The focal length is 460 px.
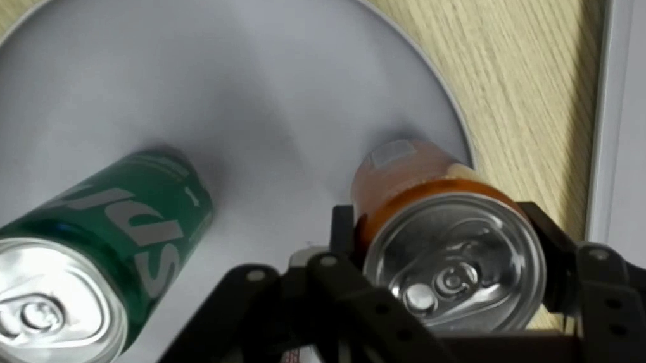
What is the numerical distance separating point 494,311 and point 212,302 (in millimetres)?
86

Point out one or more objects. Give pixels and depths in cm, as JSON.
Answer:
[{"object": "round grey plate", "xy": [206, 65], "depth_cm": 23.5}, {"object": "silver-lidded orange cylindrical metal can", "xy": [447, 251], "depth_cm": 14.1}, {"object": "pale wood-grain bench", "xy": [526, 78], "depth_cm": 24.1}, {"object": "green cylindrical metal can", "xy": [99, 257], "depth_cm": 15.3}]

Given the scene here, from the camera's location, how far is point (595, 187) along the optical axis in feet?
0.821

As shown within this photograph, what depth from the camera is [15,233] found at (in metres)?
0.148

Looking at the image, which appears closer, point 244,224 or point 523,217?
point 523,217

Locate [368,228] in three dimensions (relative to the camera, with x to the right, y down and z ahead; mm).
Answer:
(15, 15, 146)

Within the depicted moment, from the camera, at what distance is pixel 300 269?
0.422 ft

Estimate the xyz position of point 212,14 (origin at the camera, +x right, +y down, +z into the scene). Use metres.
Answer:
(-0.053, -0.080, 0.227)

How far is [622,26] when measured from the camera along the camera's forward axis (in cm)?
22.4

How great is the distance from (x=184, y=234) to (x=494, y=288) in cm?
13.2

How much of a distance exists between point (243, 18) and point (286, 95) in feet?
0.136

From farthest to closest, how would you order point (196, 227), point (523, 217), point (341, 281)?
point (196, 227), point (523, 217), point (341, 281)

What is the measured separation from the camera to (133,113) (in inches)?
9.51

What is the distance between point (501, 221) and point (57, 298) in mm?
142

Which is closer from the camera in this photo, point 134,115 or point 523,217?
point 523,217

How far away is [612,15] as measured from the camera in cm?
22.3

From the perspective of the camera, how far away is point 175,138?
0.245 meters

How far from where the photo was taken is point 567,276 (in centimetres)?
12.4
